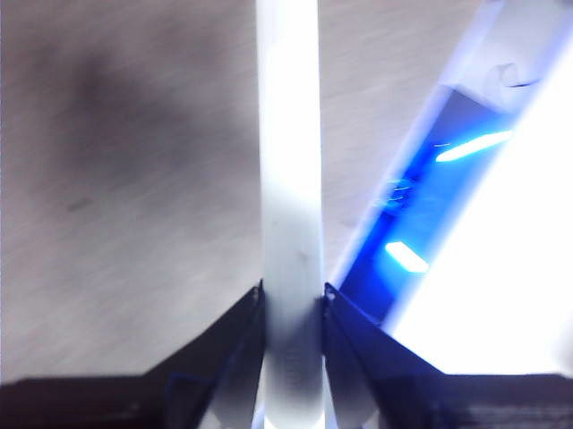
[request] camera to the spot at pixel (150, 23) distance pls
[reply] ~22.5 centimetres
[request] what is distance of the spot at pixel (313, 116) to the camera
[reply] ~11.6 centimetres
[request] Depth to the spot at pixel (84, 250), please.
[reply] ~23.5 centimetres
[request] For this image, determine the depth of the spot at pixel (397, 78).
[reply] ~23.1 centimetres
[request] What's the camera depth reading for the spot at pixel (176, 41)?
[reply] ~22.6 centimetres
[request] Could you estimate how far the spot at pixel (9, 252) is from the camera?
[reply] ~23.4 centimetres
[request] the depth at the spot at pixel (40, 51)?
[reply] ~22.5 centimetres
